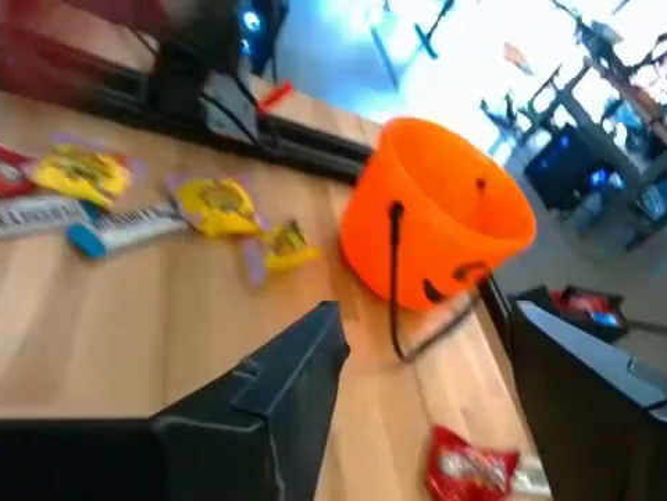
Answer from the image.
How long is a straight line from the fingertips to the round orange plastic pail at <435, 209>?
~10.0 in
